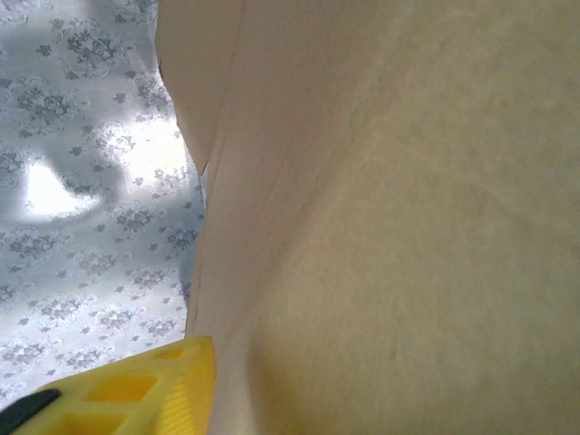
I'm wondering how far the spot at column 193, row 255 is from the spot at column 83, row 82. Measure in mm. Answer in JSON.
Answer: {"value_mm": 309}
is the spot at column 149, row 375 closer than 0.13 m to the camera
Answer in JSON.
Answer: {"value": true}
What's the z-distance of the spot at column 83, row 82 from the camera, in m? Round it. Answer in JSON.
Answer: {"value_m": 0.42}
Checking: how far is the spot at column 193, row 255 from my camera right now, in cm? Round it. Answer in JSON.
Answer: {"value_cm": 61}
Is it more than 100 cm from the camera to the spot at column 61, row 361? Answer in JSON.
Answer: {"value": false}
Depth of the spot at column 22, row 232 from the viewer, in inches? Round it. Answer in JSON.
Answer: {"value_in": 18}
